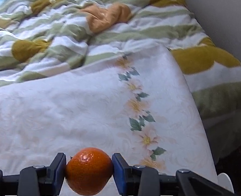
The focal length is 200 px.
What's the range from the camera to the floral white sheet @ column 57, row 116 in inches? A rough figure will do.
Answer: The depth is 12 inches.
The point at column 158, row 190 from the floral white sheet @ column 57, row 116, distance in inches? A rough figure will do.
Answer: ~10 inches
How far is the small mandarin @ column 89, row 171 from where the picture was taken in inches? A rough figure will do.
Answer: That's 5 inches.
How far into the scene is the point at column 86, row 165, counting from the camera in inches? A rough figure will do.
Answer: 5 inches.
